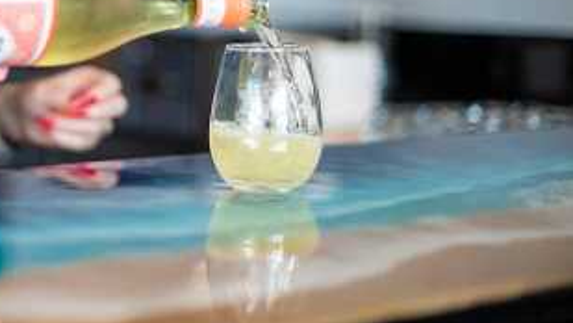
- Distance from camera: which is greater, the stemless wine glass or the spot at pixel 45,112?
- the spot at pixel 45,112
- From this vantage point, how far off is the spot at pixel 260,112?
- 4.9ft
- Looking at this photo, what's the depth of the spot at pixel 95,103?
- 6.2ft
